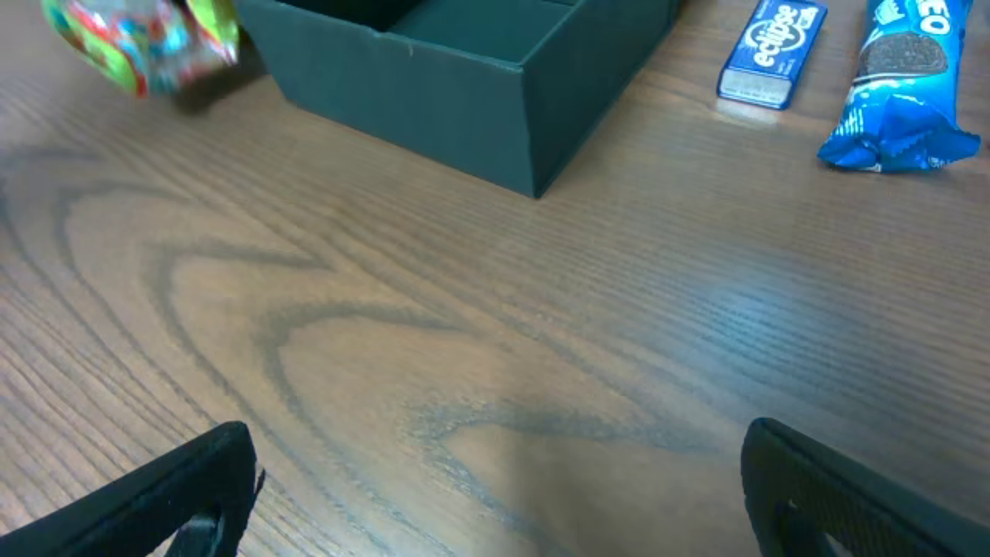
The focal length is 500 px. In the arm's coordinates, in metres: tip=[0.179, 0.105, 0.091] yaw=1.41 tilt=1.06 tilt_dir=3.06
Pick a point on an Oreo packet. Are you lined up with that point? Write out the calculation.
Oreo packet: at (899, 133)
Spot straight below the gripper: (533, 544)
Error right in the picture ≈ 0.174 m
Error up in the picture ≈ 0.157 m
Picture right, in the arm's axes = (cos(yaw), sin(yaw)) = (cos(1.41), sin(1.41)) = (0.160, 0.987)
Picture up, in the arm's axes = (-sin(yaw), cos(yaw)) = (-0.987, 0.160)
Move = error right · picture right + error up · picture up = 0.174 · (0.160, 0.987) + 0.157 · (-0.987, 0.160) = (-0.127, 0.197) m
New position = tip + move = (0.179, 0.105) + (-0.127, 0.197) = (0.052, 0.302) m
Length of the move = √((-0.127)² + 0.197²) = 0.234 m
Lined up (within 0.02 m)? 0.234 ≥ 0.02, so no
